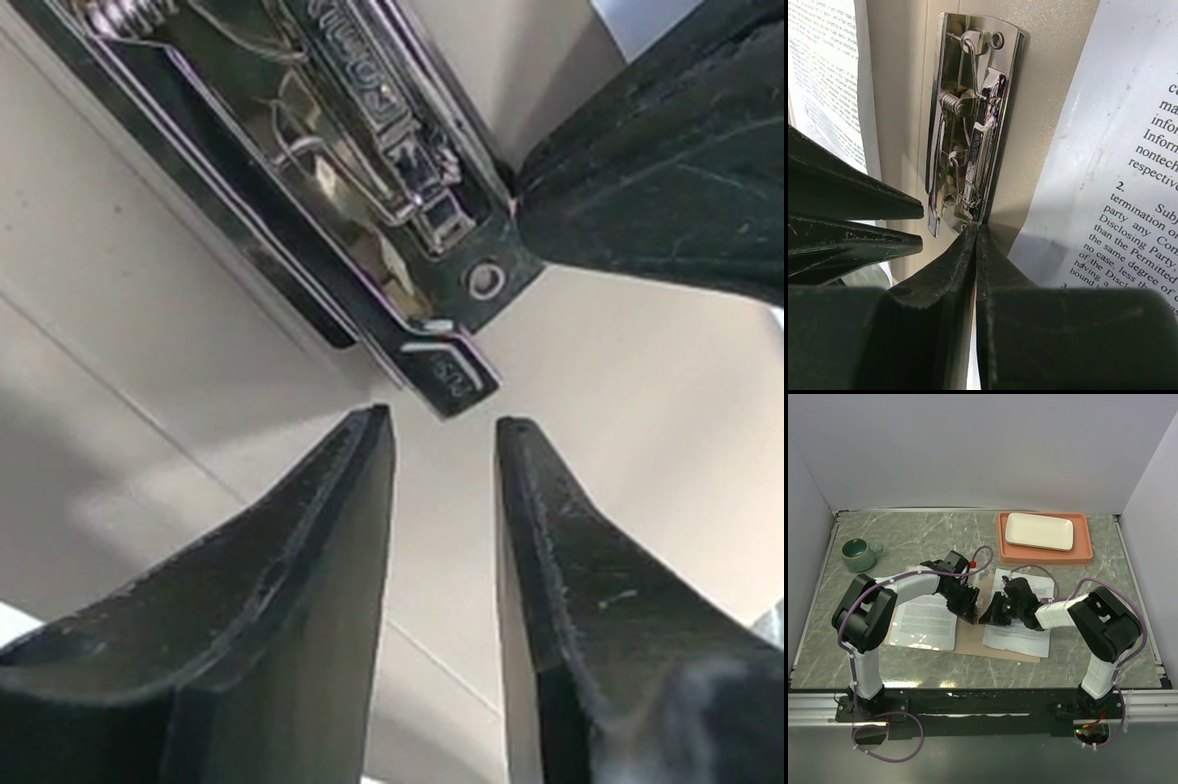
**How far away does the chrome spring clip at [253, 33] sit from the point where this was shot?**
roughly 4.9 inches

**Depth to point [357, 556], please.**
roughly 4.6 inches

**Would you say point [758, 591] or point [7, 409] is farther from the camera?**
point [758, 591]

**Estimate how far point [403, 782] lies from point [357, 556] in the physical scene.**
roughly 4.3 inches

